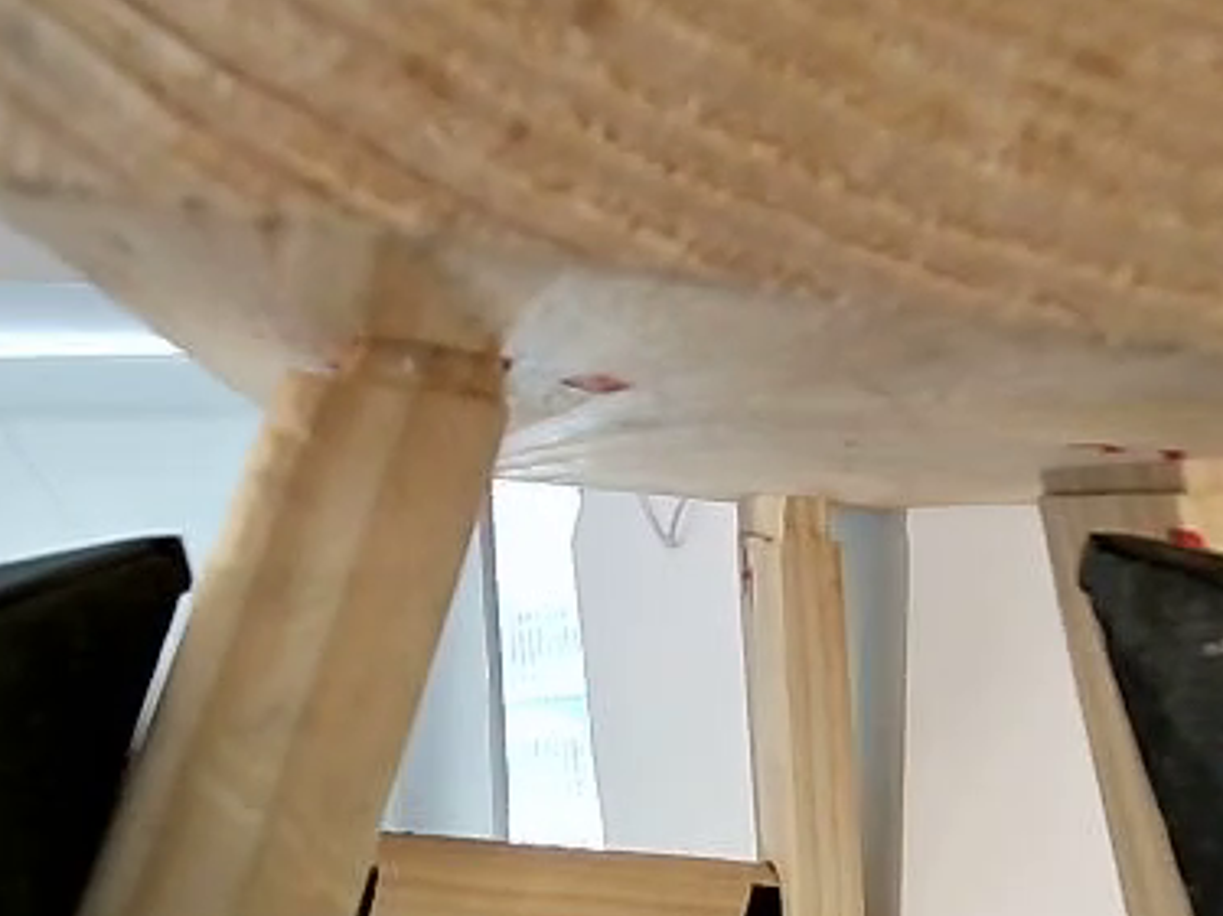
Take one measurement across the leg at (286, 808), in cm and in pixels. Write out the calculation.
Actual span ~ 1.5 cm
Opposite edges: (143, 761), (372, 837)
Apparent span = sqrt((372 - 143)**2 + (837 - 761)**2) = 241 px
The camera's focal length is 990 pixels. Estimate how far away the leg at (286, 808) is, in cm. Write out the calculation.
Depth = focal length * actual span / apparent span = 990 * 1.5 / 241 = 6.2 cm
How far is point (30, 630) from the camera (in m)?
0.07
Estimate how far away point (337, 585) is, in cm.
6.6
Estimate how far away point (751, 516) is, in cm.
25.6
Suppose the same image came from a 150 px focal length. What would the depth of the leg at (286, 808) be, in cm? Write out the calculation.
Depth = focal length * actual span / apparent span = 150 * 1.5 / 241 = 0.9 cm
